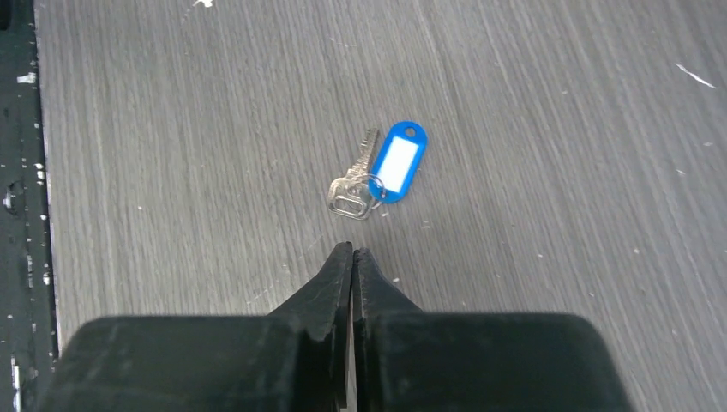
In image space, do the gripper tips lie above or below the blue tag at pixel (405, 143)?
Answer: Below
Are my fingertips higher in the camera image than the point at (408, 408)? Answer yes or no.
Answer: Yes
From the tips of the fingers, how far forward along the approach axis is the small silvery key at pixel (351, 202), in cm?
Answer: 4.9 cm
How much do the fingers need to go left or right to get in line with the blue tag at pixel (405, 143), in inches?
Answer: Right by 1.1 in
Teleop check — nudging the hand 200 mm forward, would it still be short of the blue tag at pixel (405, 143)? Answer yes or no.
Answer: No
